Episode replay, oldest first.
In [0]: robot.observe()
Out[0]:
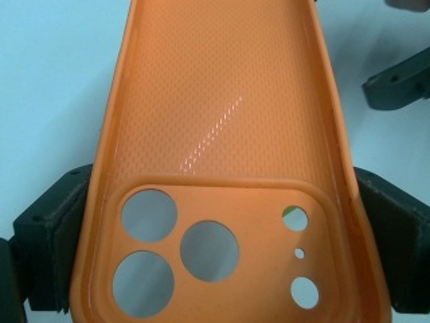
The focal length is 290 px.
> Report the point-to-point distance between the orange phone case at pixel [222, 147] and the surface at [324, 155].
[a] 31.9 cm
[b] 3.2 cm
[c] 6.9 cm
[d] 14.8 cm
b
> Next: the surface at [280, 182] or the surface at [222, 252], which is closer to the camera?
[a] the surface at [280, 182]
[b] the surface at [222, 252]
a
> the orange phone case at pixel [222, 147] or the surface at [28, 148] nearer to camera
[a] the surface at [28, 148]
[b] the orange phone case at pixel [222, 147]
b
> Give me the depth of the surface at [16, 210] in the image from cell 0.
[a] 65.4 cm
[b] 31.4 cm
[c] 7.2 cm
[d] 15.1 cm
d
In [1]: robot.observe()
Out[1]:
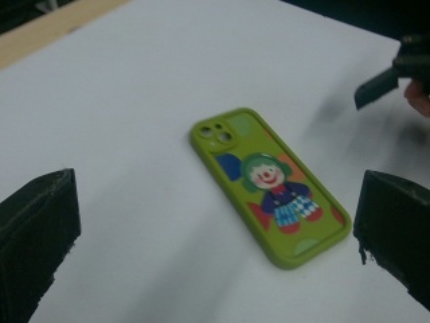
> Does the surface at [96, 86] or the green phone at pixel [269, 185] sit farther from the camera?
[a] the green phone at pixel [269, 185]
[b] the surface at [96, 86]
b
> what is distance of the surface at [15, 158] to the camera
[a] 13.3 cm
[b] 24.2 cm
b
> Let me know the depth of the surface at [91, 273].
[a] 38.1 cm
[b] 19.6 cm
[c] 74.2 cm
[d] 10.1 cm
b
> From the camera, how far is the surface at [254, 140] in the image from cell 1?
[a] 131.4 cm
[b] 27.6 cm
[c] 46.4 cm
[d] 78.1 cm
b
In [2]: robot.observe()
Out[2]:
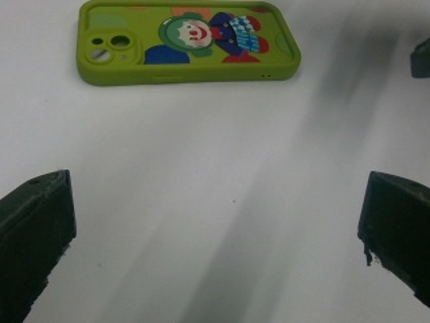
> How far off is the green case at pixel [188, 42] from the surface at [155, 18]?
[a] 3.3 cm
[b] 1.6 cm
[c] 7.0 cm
a
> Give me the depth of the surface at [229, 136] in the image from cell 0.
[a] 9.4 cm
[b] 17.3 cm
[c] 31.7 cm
a
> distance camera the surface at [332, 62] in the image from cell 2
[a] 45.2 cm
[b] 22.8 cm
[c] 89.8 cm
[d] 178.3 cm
b
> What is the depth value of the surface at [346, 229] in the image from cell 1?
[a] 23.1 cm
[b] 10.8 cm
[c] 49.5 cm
a
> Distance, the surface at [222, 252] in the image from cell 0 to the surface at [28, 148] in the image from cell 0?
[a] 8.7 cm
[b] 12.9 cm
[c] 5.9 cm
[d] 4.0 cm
b
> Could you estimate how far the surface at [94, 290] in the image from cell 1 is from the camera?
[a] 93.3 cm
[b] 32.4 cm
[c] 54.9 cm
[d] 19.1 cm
d
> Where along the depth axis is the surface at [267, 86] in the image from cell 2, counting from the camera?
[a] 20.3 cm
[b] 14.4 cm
a
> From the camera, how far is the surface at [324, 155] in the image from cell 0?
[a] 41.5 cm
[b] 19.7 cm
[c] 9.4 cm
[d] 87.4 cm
c
